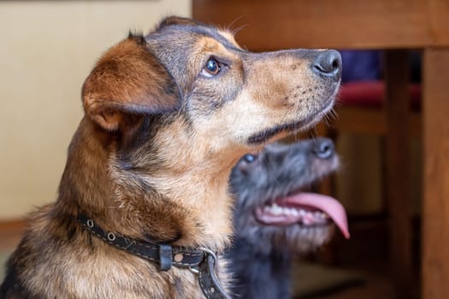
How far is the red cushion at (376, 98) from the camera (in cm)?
194.8
